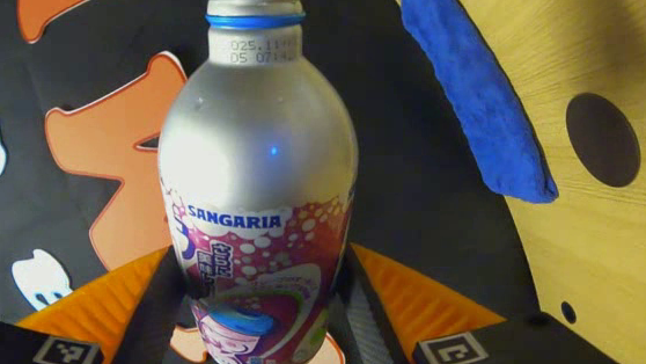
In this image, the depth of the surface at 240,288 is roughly 0.115 metres.
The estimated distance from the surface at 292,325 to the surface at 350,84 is 0.503 metres.
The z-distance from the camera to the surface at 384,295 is 0.120 metres.
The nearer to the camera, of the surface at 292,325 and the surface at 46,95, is the surface at 292,325.
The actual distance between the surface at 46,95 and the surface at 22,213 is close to 0.331 metres.
